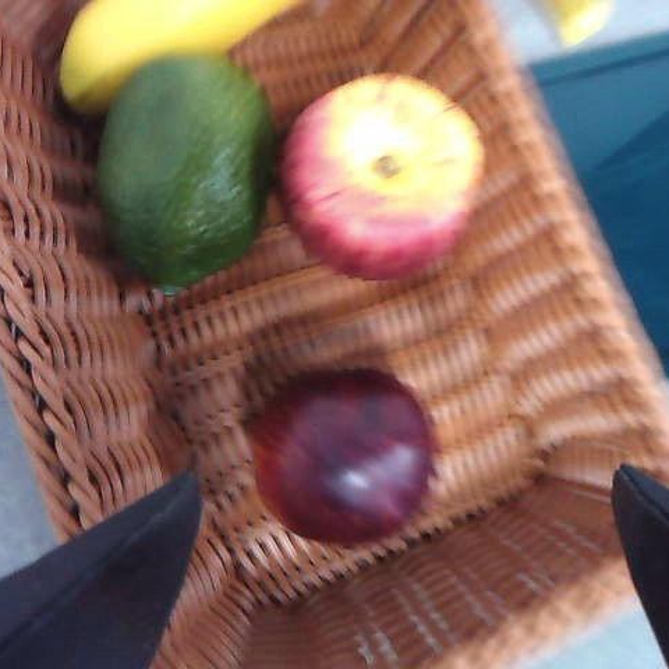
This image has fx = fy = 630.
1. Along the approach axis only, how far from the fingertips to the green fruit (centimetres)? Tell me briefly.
10.7 centimetres ahead.
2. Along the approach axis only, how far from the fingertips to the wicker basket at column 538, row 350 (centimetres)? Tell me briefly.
13.0 centimetres ahead.
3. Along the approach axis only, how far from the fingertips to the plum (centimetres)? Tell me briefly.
6.2 centimetres ahead.
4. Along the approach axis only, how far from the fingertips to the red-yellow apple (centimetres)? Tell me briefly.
10.9 centimetres ahead.
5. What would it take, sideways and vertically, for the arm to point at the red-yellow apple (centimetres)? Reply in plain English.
1.0 centimetres left and 4.8 centimetres up to line up with the red-yellow apple.
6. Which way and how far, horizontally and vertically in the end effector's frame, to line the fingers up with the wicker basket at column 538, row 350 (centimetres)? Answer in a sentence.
The alignment correction needed for the wicker basket at column 538, row 350 in the tool frame is 5.1 centimetres right and 2.3 centimetres down.
